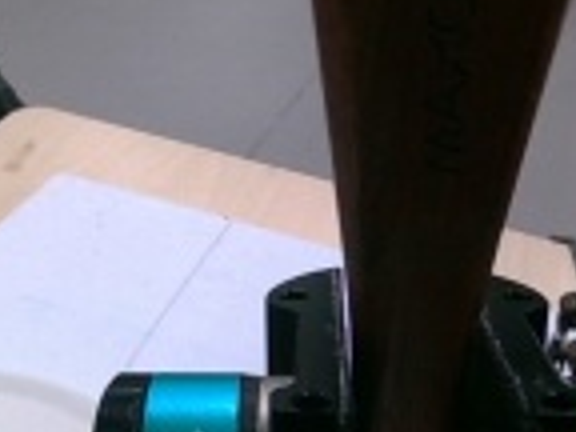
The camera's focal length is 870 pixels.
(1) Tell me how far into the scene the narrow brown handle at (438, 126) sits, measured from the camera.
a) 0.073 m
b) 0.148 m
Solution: a
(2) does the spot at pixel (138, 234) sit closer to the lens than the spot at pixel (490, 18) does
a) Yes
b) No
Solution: b
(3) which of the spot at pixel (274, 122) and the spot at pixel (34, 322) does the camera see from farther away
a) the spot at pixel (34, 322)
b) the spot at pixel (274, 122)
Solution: b
